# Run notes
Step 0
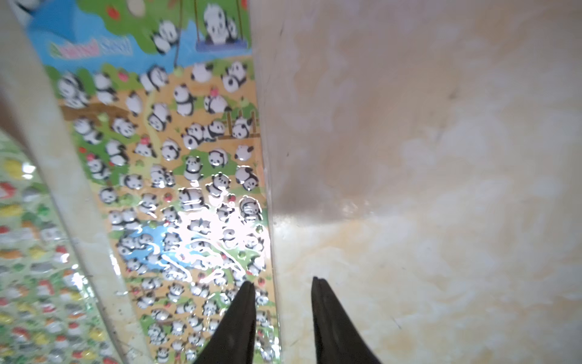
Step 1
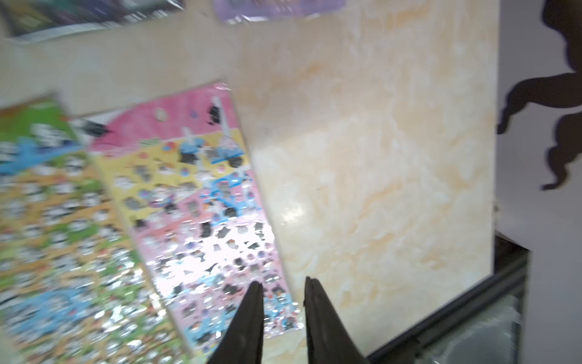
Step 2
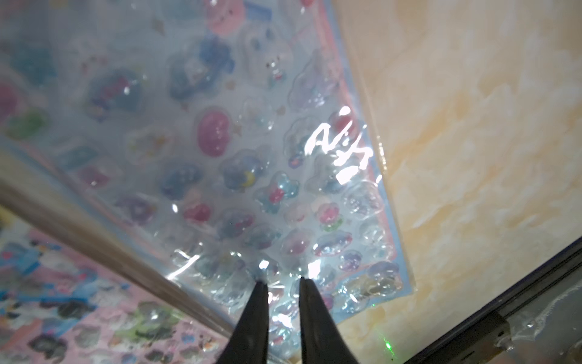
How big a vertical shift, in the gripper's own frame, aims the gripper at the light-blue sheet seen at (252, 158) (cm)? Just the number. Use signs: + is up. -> 6.1
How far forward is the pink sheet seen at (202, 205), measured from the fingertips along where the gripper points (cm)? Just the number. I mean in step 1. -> 7.2
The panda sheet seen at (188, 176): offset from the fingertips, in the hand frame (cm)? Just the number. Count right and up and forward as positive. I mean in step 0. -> -5.4, 3.8, 3.7
